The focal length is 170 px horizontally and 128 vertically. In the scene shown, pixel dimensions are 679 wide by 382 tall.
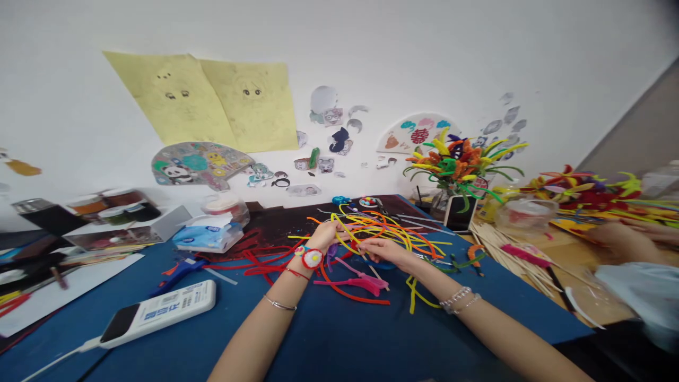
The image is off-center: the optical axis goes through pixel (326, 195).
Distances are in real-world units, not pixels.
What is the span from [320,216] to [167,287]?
0.436m

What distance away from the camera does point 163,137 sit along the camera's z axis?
1.688 ft

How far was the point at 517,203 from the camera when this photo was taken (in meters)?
0.491

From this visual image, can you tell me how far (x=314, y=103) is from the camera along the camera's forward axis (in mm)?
509

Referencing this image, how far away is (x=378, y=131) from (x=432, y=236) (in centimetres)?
48.7

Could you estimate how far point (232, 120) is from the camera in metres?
0.505

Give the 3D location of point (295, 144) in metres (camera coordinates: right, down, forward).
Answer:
(-0.108, -0.231, 0.575)

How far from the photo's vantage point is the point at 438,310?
11.99 inches

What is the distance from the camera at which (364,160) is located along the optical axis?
0.658m

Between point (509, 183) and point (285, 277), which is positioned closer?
point (285, 277)

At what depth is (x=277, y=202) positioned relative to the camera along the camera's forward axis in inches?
27.91

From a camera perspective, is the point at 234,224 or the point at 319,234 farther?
the point at 234,224

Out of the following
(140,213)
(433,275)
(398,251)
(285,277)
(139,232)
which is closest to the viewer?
(285,277)

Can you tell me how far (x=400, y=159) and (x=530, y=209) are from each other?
16.84 inches

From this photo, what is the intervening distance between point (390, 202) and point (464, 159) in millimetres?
327

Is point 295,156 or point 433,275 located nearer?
point 433,275

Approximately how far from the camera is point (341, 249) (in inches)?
17.83

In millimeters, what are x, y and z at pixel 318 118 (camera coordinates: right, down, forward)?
(-26, -326, 536)

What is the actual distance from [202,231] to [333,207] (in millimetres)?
432

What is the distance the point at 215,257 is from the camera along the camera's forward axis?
1.451ft

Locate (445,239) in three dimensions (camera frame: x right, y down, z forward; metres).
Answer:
(0.338, 0.166, 0.478)

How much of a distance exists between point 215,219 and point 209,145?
31.7 cm

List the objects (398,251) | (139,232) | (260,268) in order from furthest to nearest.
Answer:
(139,232), (260,268), (398,251)
